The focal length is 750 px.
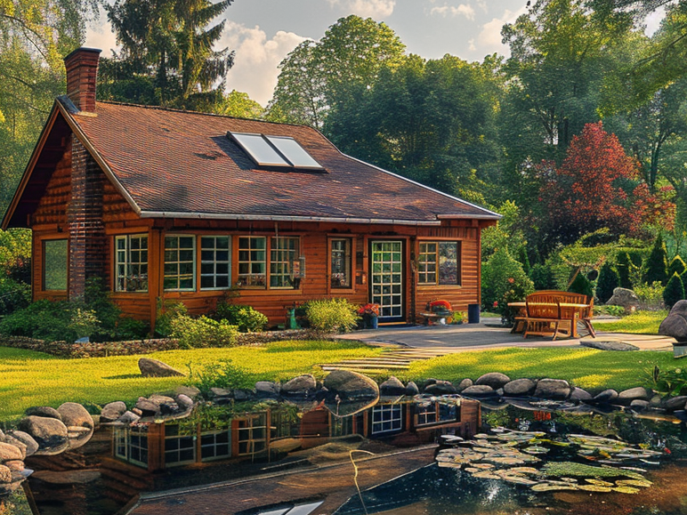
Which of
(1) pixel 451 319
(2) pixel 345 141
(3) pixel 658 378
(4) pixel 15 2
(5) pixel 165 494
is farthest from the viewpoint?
(2) pixel 345 141

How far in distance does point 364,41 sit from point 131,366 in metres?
37.5

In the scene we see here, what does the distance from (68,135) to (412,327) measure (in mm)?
9603

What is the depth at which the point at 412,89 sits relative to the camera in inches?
1452

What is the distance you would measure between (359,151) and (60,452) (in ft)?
102

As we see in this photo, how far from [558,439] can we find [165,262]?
9.68m

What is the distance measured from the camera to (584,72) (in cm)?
3715

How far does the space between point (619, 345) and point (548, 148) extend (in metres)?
23.9

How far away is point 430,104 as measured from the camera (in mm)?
36423

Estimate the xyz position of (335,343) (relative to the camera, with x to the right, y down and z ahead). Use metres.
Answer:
(-0.18, 1.74, 14.90)

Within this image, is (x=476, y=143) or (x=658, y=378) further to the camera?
(x=476, y=143)

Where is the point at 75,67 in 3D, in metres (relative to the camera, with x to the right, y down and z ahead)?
(-6.37, -4.51, 17.70)

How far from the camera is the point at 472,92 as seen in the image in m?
38.2

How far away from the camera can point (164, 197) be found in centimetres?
1497

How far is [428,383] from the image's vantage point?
439 inches

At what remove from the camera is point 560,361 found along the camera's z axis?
40.4 ft

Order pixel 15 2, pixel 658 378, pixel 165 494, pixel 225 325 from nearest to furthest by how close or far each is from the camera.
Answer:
pixel 165 494
pixel 658 378
pixel 225 325
pixel 15 2

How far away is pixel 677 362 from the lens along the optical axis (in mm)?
11474

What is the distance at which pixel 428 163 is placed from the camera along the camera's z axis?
3715cm

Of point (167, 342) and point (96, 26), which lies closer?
point (167, 342)

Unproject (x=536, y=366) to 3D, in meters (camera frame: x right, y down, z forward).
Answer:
(3.06, 1.74, 11.98)

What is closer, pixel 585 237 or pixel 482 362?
pixel 482 362

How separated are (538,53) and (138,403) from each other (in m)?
34.7
